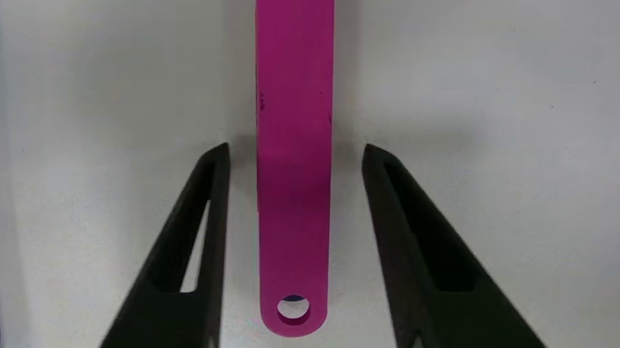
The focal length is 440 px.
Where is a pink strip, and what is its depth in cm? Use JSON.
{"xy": [293, 135], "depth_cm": 11.5}
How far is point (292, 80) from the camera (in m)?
0.111
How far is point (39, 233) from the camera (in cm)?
12.5
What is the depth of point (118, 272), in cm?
12.9
